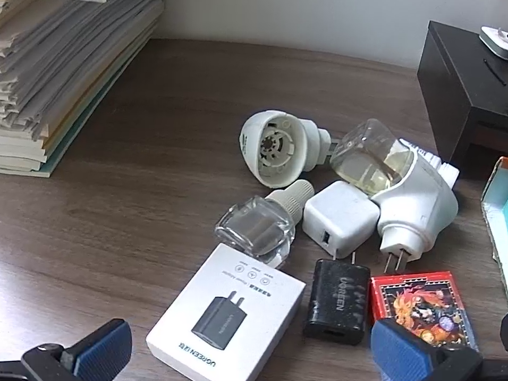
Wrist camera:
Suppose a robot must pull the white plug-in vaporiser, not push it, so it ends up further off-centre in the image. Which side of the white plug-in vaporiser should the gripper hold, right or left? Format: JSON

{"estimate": "right"}

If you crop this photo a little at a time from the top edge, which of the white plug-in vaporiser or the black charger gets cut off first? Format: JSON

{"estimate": "the white plug-in vaporiser"}

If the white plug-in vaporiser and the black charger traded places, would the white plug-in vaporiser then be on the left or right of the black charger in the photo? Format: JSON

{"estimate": "left"}

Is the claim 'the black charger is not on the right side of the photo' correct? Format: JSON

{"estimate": "no"}

